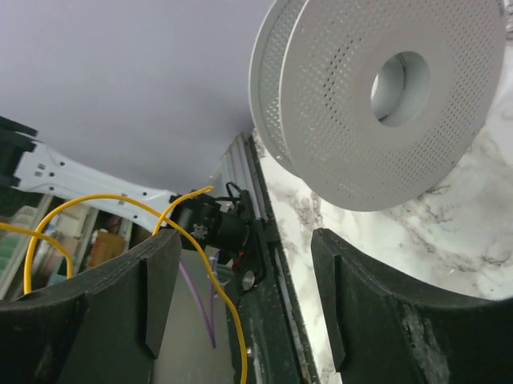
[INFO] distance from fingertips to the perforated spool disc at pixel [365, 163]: 13.9 cm
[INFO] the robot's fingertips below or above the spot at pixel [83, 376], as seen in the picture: above
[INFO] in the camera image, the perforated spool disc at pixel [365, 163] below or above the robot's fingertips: above
